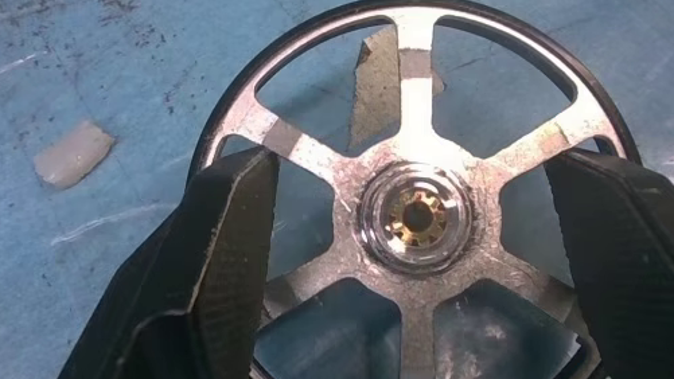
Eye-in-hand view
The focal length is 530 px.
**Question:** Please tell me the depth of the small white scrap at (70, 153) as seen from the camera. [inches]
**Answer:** 5 in

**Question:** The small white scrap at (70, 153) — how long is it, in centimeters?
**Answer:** 2 cm

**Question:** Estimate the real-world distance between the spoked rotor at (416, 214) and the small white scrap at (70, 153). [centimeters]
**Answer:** 9 cm

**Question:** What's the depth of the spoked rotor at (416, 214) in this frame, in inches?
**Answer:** 4 in

